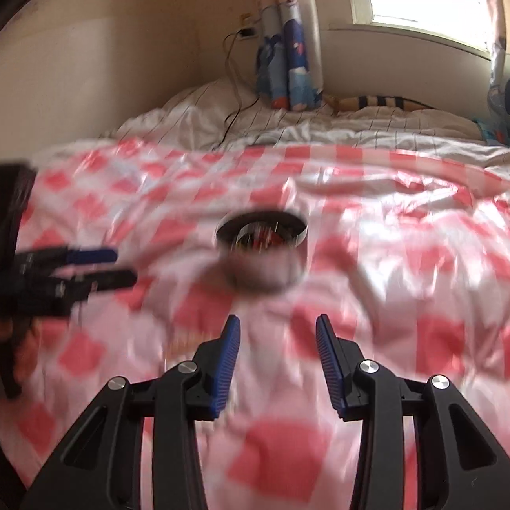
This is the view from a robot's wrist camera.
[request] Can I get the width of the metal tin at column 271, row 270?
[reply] around 8.7 cm
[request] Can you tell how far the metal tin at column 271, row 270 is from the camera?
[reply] around 23.1 cm
